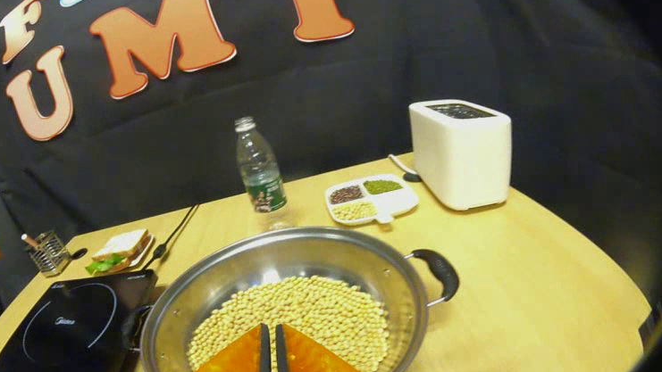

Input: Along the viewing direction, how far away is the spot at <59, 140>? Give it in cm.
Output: 56.2cm
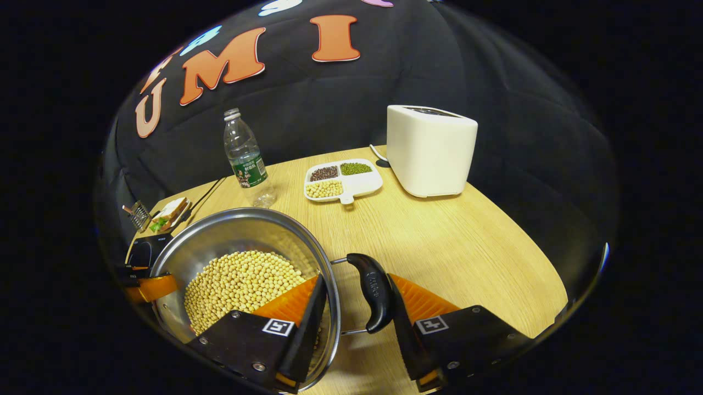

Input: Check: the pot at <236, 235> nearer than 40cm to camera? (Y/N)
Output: Y
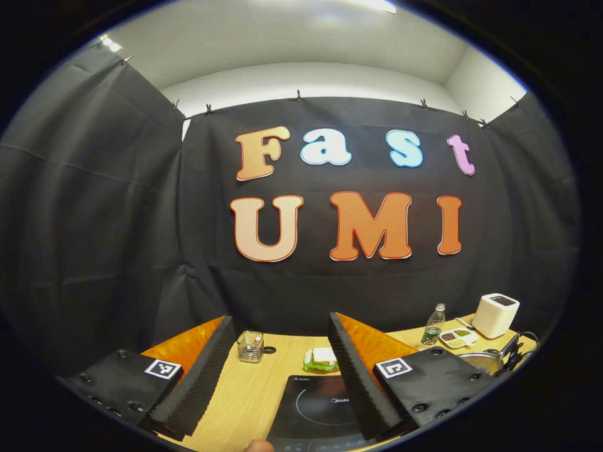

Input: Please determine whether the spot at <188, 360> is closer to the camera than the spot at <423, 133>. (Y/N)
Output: Y
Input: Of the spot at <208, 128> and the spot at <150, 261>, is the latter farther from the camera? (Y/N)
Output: N
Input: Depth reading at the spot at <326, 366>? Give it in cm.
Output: 44.3cm
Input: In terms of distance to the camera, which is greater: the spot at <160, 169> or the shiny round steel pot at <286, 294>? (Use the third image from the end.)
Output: the spot at <160, 169>
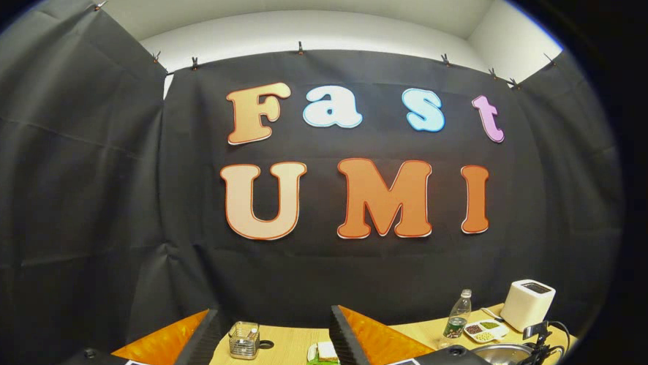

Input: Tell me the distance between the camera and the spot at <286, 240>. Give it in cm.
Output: 79.5cm
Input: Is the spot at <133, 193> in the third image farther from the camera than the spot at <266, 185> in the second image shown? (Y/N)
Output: Y
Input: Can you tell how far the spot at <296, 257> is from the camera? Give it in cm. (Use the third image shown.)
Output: 82.3cm
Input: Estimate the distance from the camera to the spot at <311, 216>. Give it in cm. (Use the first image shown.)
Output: 52.4cm
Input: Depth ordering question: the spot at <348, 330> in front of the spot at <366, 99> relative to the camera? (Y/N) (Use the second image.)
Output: Y
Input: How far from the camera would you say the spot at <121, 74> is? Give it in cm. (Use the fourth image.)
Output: 53.2cm
